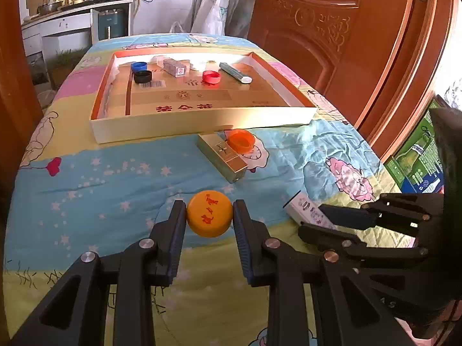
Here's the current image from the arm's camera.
### What's the overall length of the gold box? A rough figure will do.
About 6 centimetres.

### What distance separates the black cap at (142, 77) from the camera? A rough figure will do.
About 27 centimetres.

### Please identify which of the red cap at (211, 77) and the kitchen counter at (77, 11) is nearest the camera.
The red cap.

### Would you say the grey tube or the shallow cardboard tray is farther from the camera?
The grey tube.

